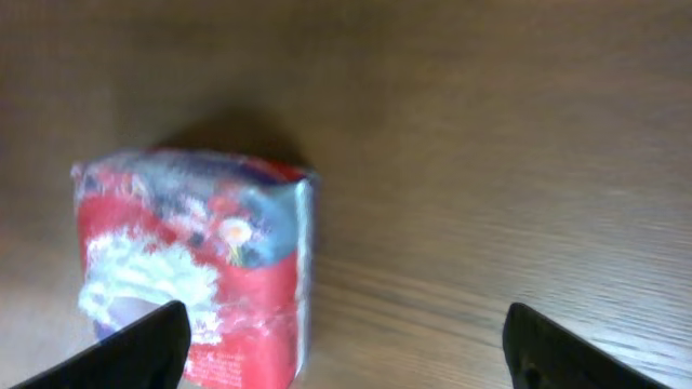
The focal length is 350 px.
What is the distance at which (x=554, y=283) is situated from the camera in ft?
0.576

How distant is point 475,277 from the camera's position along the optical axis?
0.187 m

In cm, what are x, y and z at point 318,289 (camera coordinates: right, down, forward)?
(-1.5, 6.0, 21.9)

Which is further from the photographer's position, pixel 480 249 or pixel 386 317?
pixel 386 317

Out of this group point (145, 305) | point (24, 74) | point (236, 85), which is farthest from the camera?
point (24, 74)

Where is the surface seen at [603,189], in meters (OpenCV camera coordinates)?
(0.121, -0.002, 0.161)

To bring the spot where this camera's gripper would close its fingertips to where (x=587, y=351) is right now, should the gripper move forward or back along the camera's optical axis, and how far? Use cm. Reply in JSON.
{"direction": "back", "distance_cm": 2.9}

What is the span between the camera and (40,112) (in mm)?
262

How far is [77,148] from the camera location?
25.7 cm

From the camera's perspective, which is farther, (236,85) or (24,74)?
(24,74)

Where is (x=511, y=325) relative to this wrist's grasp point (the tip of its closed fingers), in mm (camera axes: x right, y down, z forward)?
(44, -1, -5)

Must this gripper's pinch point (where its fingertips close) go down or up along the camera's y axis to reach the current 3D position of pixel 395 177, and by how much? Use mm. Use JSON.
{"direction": "up", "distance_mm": 43}

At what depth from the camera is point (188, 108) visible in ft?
0.724

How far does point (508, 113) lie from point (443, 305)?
10.7 cm

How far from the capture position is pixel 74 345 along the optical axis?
308 mm

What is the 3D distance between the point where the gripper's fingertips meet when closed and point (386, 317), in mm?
123

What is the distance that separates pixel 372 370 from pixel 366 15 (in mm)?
205

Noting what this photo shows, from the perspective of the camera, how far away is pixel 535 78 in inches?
6.31

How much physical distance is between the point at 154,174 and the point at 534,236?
188 millimetres

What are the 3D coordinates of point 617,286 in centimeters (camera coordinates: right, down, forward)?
(13.2, 4.5, 16.7)

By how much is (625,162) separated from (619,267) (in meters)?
0.050

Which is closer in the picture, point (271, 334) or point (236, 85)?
point (271, 334)

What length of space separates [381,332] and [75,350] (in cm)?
28.4

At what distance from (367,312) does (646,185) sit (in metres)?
0.153

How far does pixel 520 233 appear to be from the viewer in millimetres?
176

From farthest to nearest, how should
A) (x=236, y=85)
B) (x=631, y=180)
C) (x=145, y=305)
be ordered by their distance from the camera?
1. (x=236, y=85)
2. (x=145, y=305)
3. (x=631, y=180)

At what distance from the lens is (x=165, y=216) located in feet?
0.544
